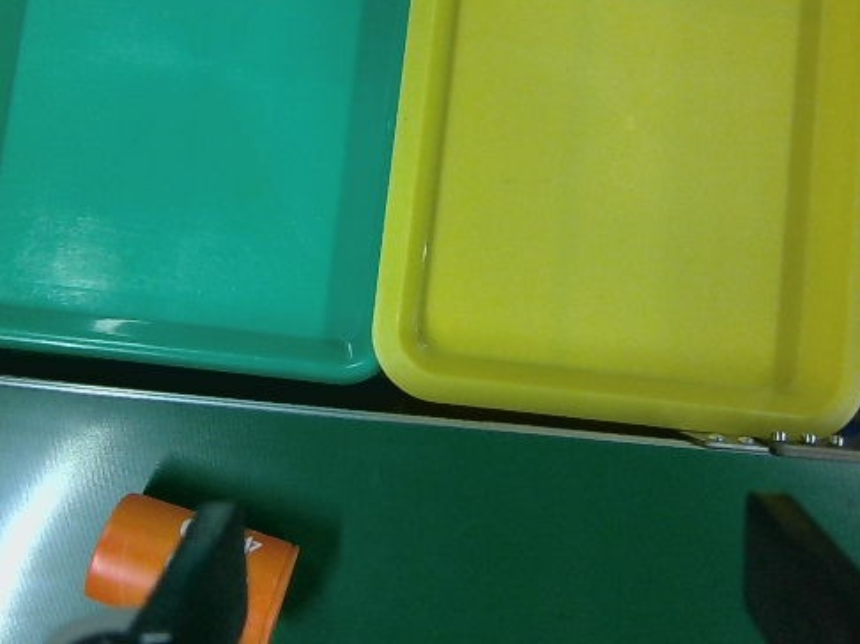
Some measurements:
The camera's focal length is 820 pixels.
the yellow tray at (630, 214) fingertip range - 32.6 cm
